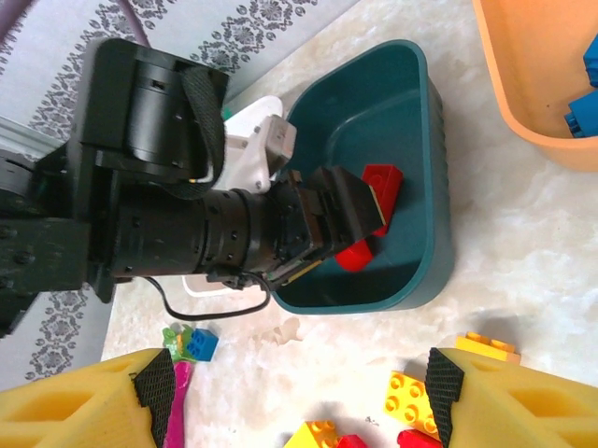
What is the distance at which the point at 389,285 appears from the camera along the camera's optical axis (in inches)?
12.76

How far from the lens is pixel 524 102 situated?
282 millimetres

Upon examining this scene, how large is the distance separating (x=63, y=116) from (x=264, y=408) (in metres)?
0.683

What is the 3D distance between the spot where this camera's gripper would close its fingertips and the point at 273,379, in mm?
322

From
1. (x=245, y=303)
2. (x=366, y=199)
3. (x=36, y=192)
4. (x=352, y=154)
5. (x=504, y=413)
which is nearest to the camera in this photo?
(x=504, y=413)

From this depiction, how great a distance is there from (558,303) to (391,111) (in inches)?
9.41

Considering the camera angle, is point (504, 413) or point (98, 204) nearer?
point (504, 413)

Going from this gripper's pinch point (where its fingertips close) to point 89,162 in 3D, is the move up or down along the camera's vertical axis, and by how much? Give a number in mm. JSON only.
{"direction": "up", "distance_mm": 64}

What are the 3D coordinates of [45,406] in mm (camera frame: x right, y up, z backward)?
(-48, -34, -68)

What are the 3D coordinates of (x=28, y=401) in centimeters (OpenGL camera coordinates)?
(-4.8, -3.1, -6.5)

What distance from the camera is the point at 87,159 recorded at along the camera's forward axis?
162 mm

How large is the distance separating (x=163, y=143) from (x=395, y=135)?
26.2 cm

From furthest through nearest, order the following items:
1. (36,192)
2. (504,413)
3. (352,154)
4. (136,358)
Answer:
(352,154) → (36,192) → (136,358) → (504,413)

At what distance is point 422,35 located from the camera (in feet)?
1.292

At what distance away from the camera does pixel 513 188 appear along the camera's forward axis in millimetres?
280

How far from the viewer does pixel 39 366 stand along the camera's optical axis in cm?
68.6

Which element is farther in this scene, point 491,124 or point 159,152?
point 491,124

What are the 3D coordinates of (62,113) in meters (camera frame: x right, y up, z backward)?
(-0.463, 0.224, -0.710)

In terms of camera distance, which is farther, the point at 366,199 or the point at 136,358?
the point at 366,199

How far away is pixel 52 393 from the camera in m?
0.069

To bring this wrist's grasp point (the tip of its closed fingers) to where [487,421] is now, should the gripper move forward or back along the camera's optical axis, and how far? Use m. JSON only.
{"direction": "back", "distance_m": 0.027}

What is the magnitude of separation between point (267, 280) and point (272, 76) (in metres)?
0.429

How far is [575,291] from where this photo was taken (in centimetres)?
23.4

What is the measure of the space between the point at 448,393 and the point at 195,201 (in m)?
0.167

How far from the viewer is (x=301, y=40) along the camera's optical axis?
55.5 cm

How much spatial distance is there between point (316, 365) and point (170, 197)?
0.764 feet

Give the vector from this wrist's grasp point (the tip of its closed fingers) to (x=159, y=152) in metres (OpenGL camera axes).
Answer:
(-0.067, 0.071, -0.081)
